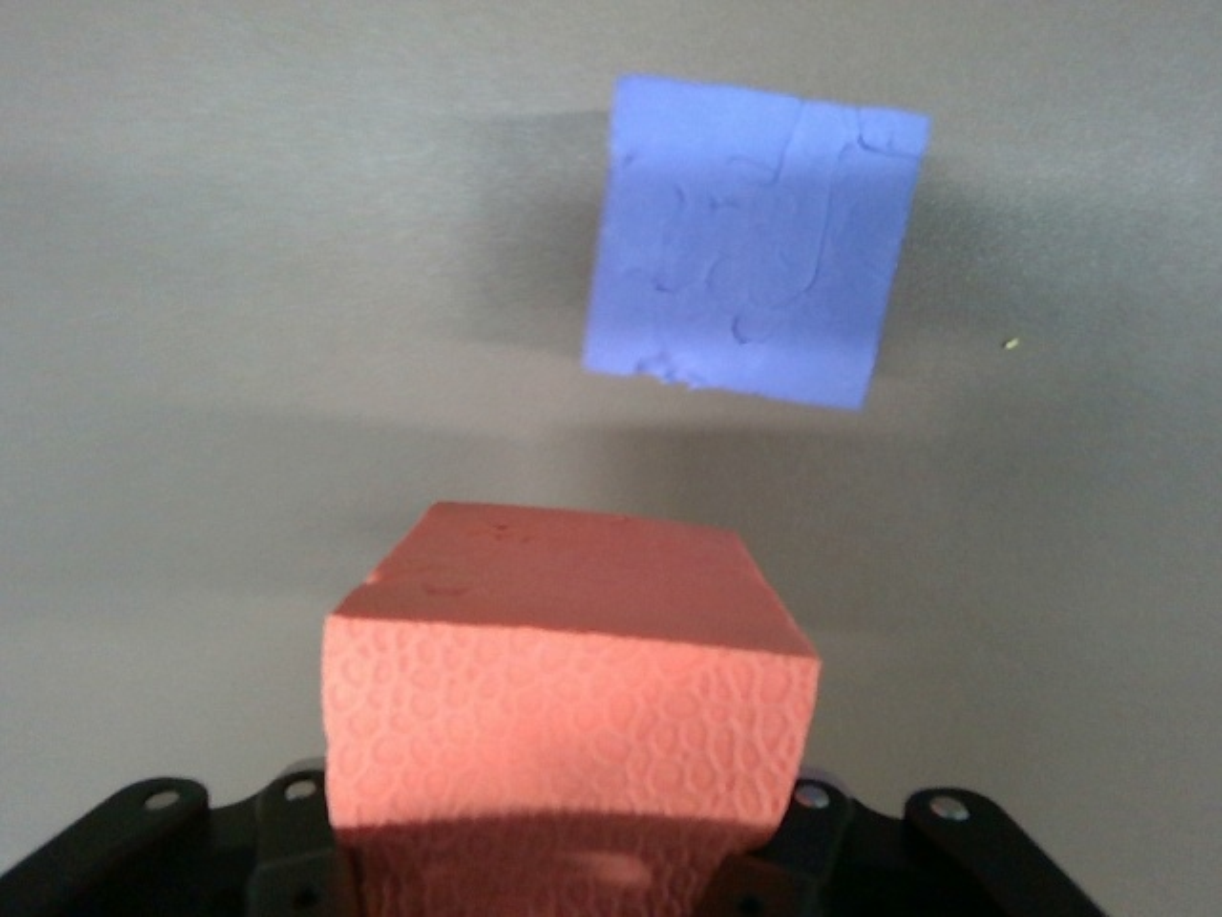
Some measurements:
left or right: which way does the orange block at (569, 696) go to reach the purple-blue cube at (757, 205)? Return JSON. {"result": "right"}
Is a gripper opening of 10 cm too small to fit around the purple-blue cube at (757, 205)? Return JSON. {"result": false}
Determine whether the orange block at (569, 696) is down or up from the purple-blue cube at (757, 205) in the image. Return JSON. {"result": "down"}
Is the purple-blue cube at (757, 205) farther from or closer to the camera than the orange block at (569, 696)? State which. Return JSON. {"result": "farther"}
